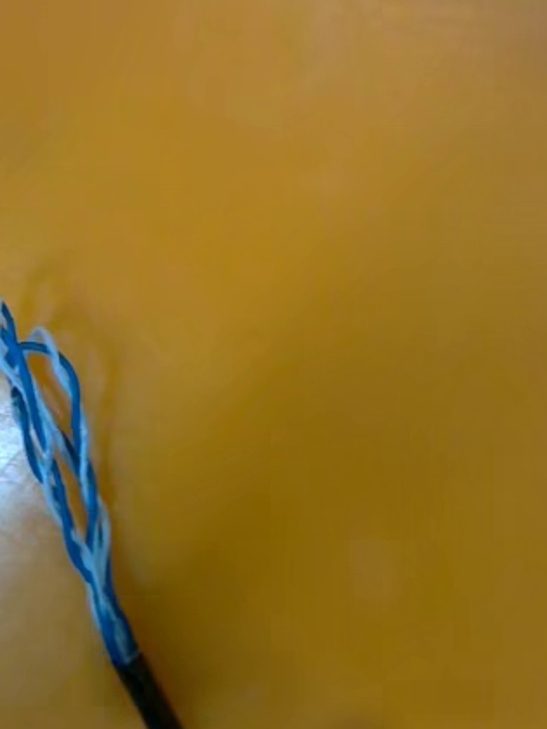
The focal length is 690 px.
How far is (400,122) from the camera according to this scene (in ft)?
0.320

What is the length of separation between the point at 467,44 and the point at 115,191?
2.02 inches

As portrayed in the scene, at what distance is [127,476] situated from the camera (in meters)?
0.106

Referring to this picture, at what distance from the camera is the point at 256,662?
0.112 meters

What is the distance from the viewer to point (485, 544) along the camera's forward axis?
0.108 m

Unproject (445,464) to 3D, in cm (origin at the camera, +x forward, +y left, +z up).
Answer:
(10.6, -2.6, -1.6)

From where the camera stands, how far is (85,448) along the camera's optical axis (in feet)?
0.344

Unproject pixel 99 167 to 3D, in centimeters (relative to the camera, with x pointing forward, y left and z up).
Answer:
(9.8, 2.5, 2.8)

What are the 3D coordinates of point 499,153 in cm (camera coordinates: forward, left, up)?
(9.8, -3.1, 2.9)

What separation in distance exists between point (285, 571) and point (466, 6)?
8.5 cm

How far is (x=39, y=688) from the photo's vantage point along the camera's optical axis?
0.113 meters

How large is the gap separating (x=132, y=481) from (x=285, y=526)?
2.5 centimetres

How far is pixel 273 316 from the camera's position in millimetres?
102

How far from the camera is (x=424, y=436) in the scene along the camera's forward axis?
0.105 meters

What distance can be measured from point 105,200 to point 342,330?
0.039 metres

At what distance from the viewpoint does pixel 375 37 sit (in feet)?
0.314

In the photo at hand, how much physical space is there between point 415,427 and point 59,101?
6.9cm

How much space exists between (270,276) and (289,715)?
75mm
